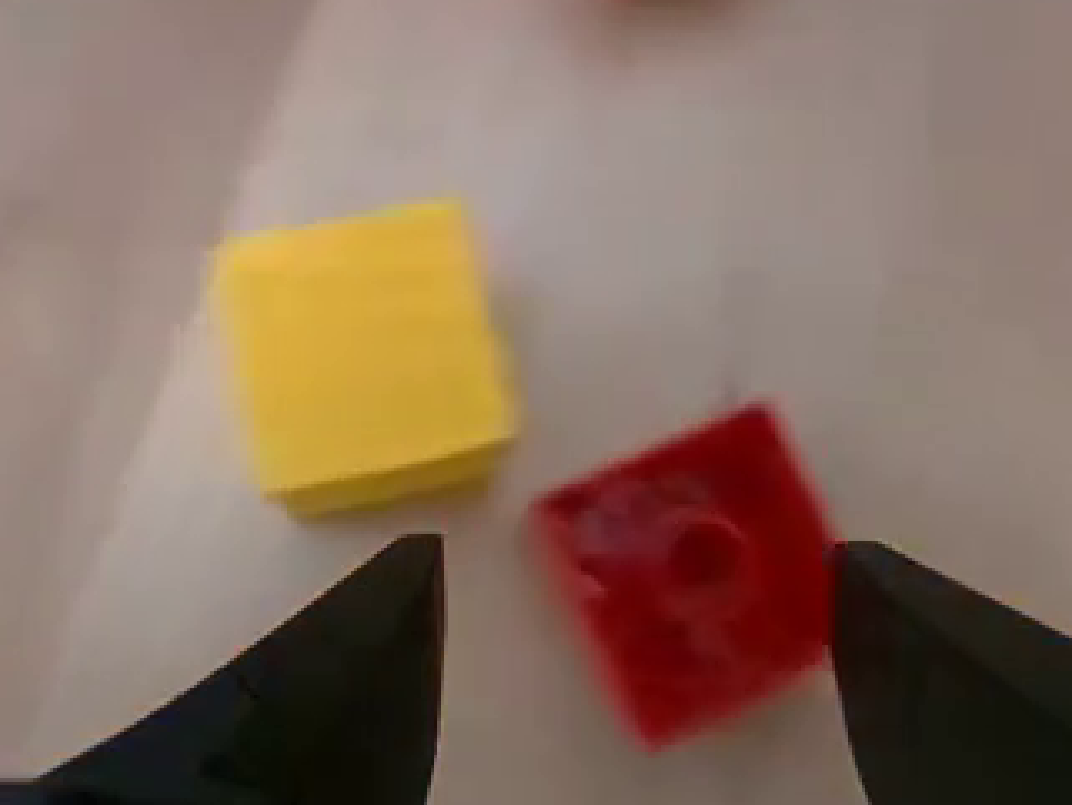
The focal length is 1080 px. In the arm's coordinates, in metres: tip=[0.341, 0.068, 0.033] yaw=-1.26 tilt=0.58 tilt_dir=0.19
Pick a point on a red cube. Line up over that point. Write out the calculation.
Red cube: pixel (692, 569)
Where the gripper would land: (587, 597)
Error right in the picture ≈ 0.014 m
Error up in the picture ≈ 0.003 m
Picture right, in the arm's axes = (cos(yaw), sin(yaw)) = (cos(-1.26), sin(-1.26)) = (0.306, -0.952)
Picture up, in the arm's axes = (-sin(yaw), cos(yaw)) = (0.952, 0.306)
Move = error right * picture right + error up * picture up = 0.014 * (0.306, -0.952) + 0.003 * (0.952, 0.306) = (0.007, -0.012) m
Target = tip + move = (0.341, 0.068) + (0.007, -0.012) = (0.348, 0.056) m
Length of the move = sqrt(0.007^2 + (-0.012)^2) = 0.014 m
Lined up to begin with (within 0.02 m)? 0.014 < 0.02, so yes
